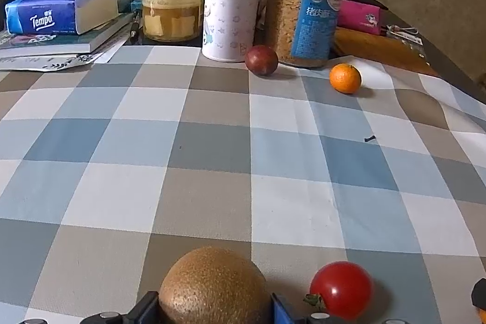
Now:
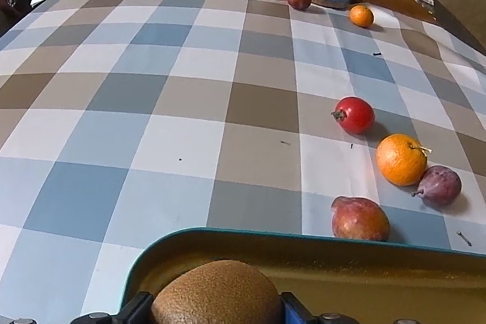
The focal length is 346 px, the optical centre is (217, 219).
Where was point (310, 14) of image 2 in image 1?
[277, 81]
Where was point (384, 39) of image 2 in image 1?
[376, 109]
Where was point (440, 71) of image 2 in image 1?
[450, 149]
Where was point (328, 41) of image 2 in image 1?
[301, 127]
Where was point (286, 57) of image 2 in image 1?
[239, 169]
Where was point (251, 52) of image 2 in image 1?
[186, 166]
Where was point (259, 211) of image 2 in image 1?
out of view
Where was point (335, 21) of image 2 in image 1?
[311, 89]
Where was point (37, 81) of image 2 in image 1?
out of view
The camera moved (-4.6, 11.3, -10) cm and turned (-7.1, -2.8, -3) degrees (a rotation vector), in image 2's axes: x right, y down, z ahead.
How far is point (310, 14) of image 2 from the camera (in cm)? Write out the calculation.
Same point in image 1: (277, 81)
Lens distortion: too large to triangulate
Estimated depth ≈ 44.0 cm
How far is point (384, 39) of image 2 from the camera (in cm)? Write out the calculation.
Same point in image 1: (376, 109)
Lens distortion: too large to triangulate
Estimated depth ≈ 42.1 cm
